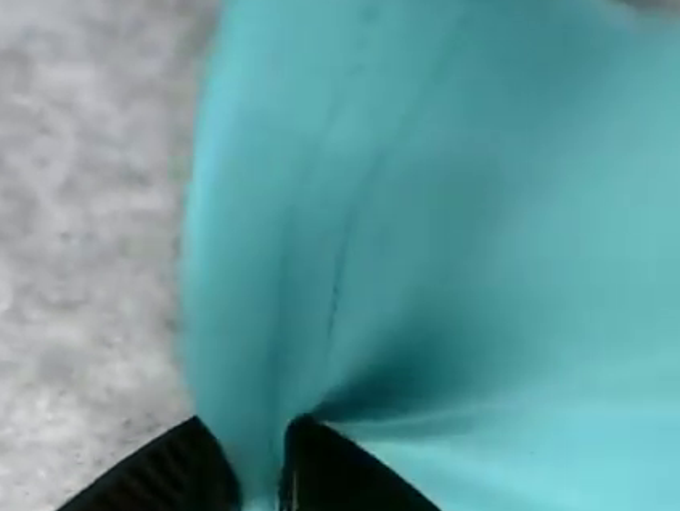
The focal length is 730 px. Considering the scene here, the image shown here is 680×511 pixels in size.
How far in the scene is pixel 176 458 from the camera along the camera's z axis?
0.105 m

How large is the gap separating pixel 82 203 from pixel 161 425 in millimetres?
45

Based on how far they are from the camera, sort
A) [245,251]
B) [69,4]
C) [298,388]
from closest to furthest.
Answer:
[69,4] < [245,251] < [298,388]

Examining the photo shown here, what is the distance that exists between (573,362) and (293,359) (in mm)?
39

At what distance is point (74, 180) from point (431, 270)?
0.142 ft

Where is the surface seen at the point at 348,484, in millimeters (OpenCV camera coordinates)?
(1, 32, 102)

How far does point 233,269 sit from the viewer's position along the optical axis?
0.088 metres

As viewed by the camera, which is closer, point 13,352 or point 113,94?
point 113,94

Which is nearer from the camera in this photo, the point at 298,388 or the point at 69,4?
the point at 69,4

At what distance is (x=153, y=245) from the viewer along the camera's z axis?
86mm

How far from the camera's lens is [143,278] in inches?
3.55

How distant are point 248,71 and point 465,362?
0.176 feet

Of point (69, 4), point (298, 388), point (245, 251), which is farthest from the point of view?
point (298, 388)

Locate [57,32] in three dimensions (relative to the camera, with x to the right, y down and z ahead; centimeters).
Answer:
(-2.6, -2.1, 6.6)

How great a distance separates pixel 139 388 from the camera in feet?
0.348

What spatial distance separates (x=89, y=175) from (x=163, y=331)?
0.090 feet

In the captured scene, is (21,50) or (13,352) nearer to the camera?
(21,50)

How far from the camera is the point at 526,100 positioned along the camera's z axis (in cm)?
7.4

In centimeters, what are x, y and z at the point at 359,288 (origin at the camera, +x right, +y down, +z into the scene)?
(0.2, 0.4, 9.2)

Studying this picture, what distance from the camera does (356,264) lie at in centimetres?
8.9

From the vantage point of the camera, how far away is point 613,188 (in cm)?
8.2

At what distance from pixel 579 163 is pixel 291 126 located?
0.031 m

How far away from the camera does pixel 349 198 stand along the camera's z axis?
3.23 inches
